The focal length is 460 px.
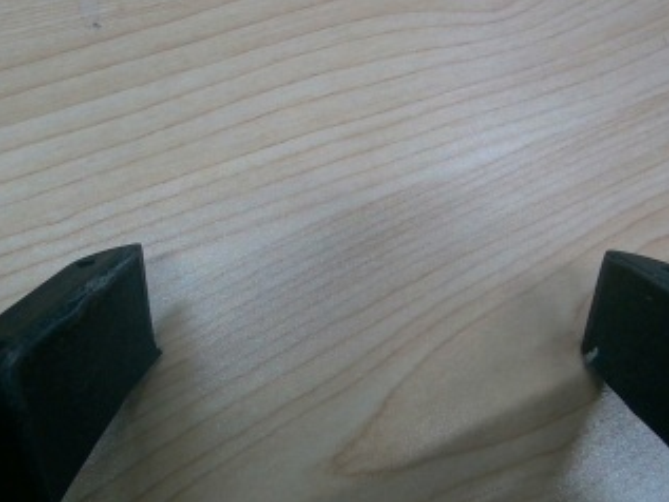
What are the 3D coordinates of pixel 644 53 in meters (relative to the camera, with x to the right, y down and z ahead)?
(0.093, -0.059, 0.138)

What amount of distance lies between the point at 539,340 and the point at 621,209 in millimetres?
43

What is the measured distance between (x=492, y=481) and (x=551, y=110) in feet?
0.318

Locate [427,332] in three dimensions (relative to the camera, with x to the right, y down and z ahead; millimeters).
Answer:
(20, 18, 101)

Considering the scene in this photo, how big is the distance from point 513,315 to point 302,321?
0.047 metres

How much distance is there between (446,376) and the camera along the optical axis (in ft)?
0.318

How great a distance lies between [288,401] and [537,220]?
73 millimetres

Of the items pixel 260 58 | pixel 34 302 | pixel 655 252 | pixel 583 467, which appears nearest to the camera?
pixel 34 302

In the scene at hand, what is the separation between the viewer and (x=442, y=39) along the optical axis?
0.455 feet

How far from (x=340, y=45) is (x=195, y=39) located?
0.144 feet

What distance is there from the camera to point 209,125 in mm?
123

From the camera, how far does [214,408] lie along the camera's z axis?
9.3cm

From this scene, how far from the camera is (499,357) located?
0.324ft

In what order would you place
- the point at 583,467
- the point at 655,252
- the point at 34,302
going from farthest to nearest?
the point at 655,252 → the point at 583,467 → the point at 34,302

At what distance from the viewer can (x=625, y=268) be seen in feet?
0.255

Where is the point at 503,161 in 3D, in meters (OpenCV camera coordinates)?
(0.044, -0.023, 0.120)

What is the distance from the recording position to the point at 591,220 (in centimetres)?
11.3

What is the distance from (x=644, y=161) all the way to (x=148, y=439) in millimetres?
137

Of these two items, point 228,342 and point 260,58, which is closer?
point 228,342

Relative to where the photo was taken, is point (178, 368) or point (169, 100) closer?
point (178, 368)

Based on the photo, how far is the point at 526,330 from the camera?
0.101m

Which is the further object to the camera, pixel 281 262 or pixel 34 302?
pixel 281 262

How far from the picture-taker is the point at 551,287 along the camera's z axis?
4.16 inches
